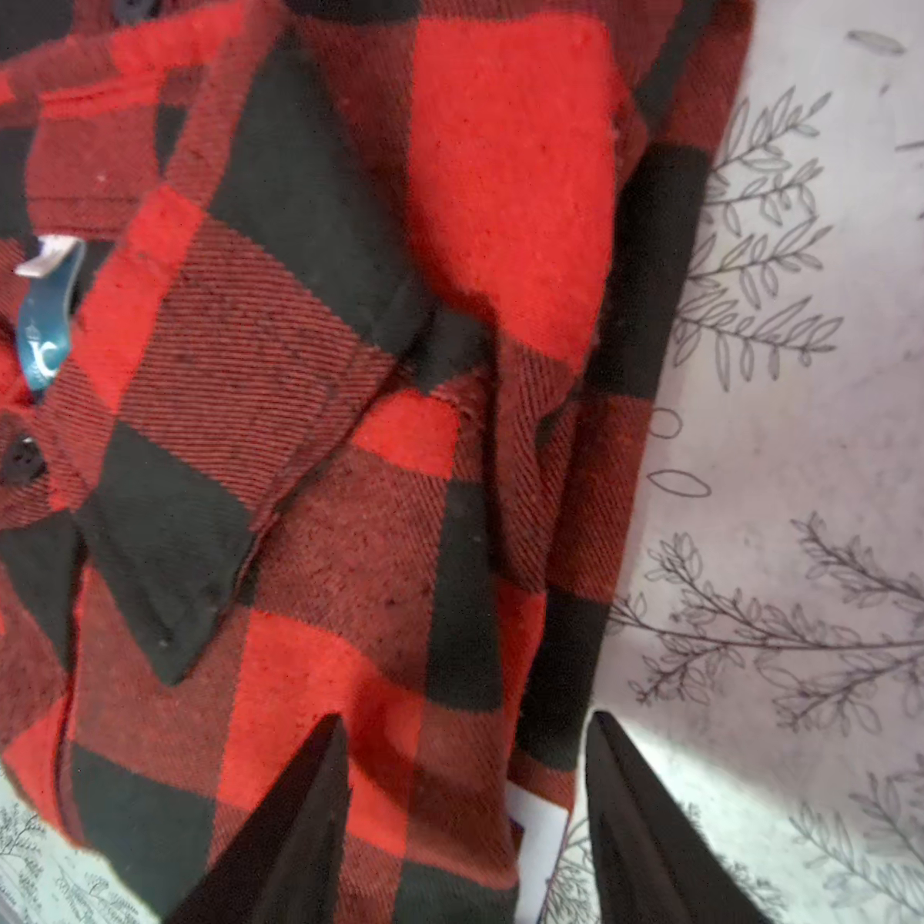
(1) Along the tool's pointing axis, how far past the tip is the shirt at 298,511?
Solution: 0.019 meters.
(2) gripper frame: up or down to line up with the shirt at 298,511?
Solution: Up.
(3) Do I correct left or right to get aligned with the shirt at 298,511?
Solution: Left.
